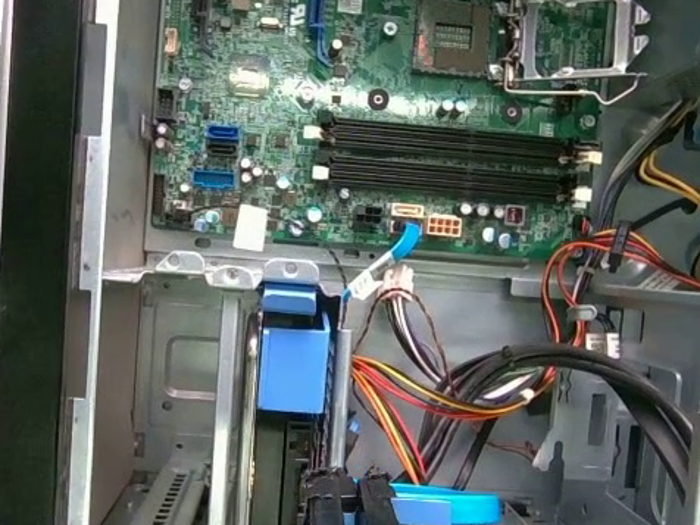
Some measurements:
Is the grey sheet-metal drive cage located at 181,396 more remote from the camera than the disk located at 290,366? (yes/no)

Yes

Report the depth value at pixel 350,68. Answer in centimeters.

32.2 centimeters

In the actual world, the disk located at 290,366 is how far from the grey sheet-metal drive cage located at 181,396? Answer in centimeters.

17.0 centimeters

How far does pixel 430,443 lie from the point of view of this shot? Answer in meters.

0.278 meters

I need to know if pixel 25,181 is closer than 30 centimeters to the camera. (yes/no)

Yes

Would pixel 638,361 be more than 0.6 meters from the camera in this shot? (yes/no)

No

